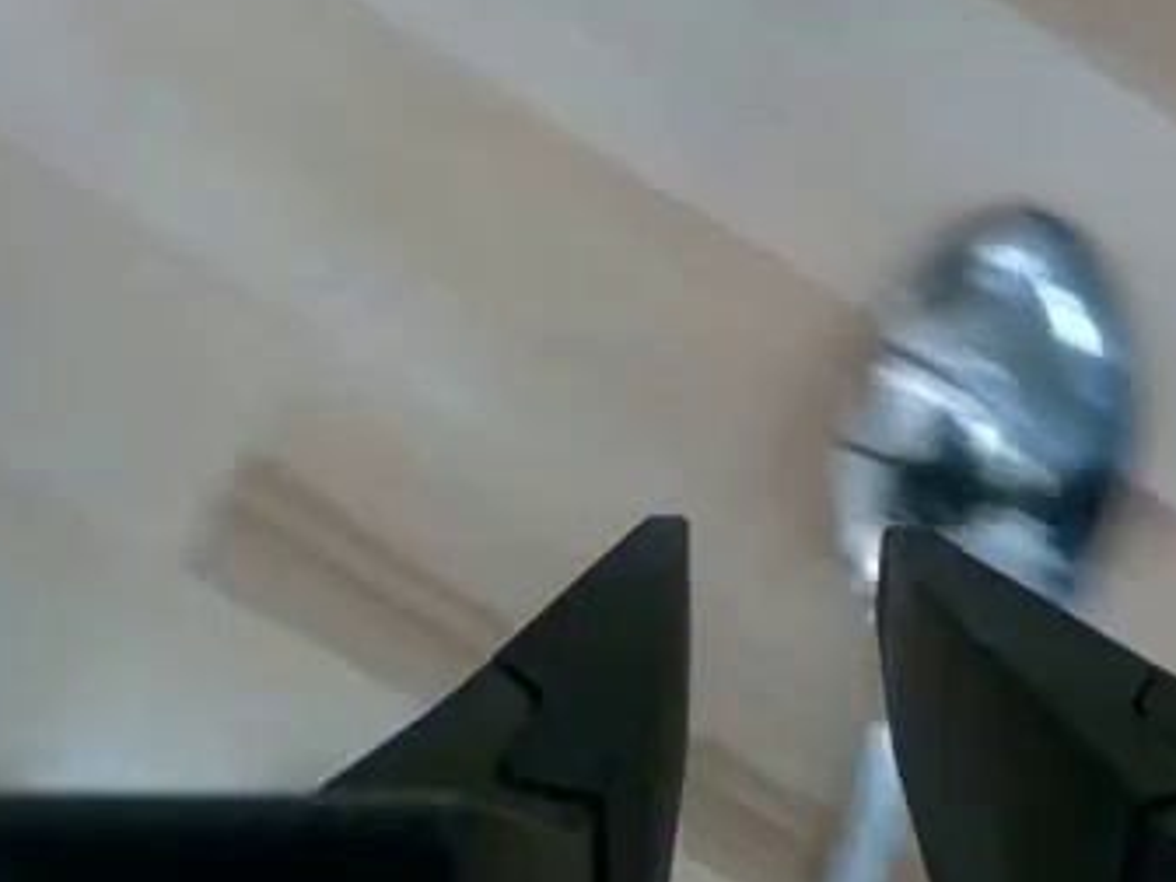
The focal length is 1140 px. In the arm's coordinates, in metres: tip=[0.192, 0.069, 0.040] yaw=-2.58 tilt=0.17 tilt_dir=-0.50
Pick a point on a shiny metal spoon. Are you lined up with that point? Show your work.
Shiny metal spoon: pixel (981, 453)
Going straight down, the gripper lands at: (789, 426)
Offset right in the image ≈ 0.027 m
Offset up in the image ≈ -0.003 m
Image right, in the arm's axes = (cos(yaw), sin(yaw)) = (cos(-2.58), sin(-2.58)) = (-0.846, -0.533)
Image up, in the arm's axes = (-sin(yaw), cos(yaw)) = (0.533, -0.846)
Move = offset right × image right + offset up × image up = 0.027 × (-0.846, -0.533) + (-0.003) × (0.533, -0.846) = (-0.024, -0.012) m
New position = tip + move = (0.192, 0.069) + (-0.024, -0.012) = (0.168, 0.057) m
Distance to move = √((-0.024)² + (-0.012)²) = 0.027 m
Lined up (within 0.02 m)? 0.027 ≥ 0.02, so no
